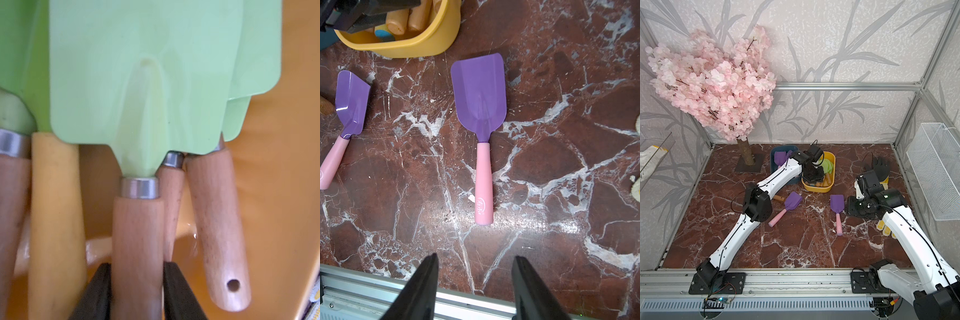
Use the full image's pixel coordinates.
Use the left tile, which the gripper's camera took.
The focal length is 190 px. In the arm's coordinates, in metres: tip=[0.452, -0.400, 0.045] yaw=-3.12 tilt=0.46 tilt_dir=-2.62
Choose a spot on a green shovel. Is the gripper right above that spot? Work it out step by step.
Green shovel: at (131, 87)
Going straight down, the gripper lands at: (137, 272)
Gap right in the image ~ -0.005 m
Gap up in the image ~ 0.082 m
Image right, in the arm's axes = (cos(yaw), sin(yaw)) = (cos(-3.12), sin(-3.12)) = (-1.000, -0.022)
Image up, in the arm's axes = (-sin(yaw), cos(yaw)) = (0.022, -1.000)
Move = gap right * image right + gap up * image up = -0.005 * (-1.000, -0.022) + 0.082 * (0.022, -1.000) = (0.007, -0.082) m
New position = tip + move = (0.452, -0.400) + (0.007, -0.082) = (0.459, -0.482) m
Distance to move = sqrt(0.007**2 + (-0.082)**2) = 0.082 m
Lined up (within 0.02 m)? 0.082 >= 0.02, so no
